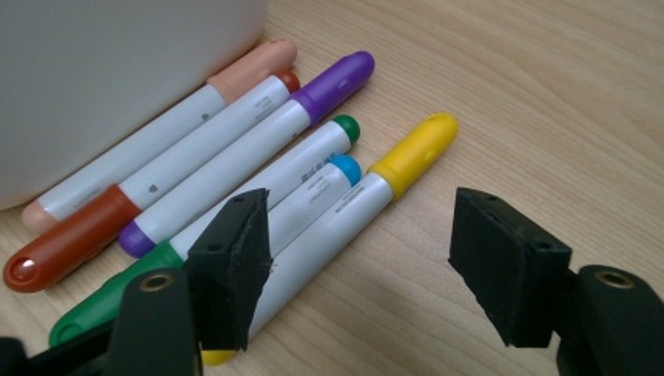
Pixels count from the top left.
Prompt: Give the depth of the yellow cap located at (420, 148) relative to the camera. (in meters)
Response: 0.139 m

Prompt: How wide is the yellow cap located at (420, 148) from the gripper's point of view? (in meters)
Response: 0.015 m

